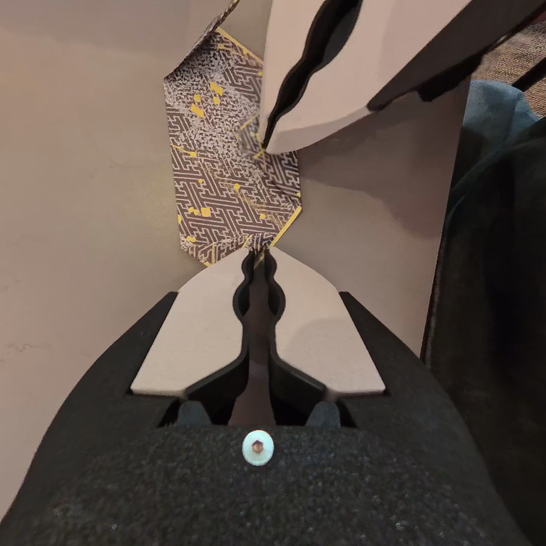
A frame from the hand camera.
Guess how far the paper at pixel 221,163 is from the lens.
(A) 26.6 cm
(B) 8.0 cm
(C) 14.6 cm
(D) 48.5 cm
(C) 14.6 cm
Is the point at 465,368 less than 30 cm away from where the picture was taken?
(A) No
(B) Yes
(B) Yes
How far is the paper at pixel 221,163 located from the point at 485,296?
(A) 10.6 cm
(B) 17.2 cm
(B) 17.2 cm
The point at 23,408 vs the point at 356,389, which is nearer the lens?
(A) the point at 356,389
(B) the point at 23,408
(A) the point at 356,389
